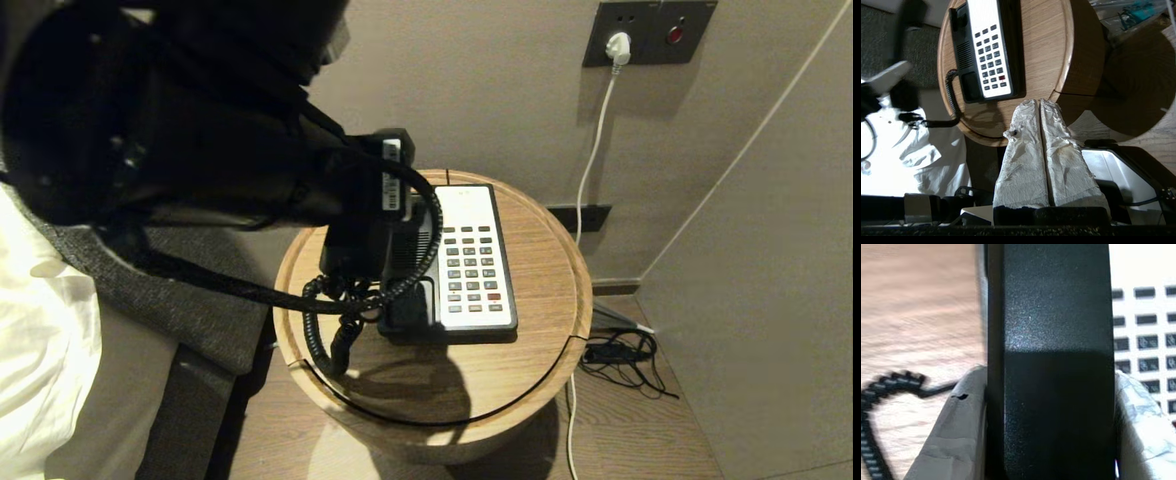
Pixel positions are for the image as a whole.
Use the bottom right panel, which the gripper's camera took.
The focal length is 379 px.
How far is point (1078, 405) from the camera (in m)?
0.095
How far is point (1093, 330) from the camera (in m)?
0.098
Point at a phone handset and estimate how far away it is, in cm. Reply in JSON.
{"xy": [1050, 329], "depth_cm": 9.7}
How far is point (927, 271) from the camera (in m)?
0.277
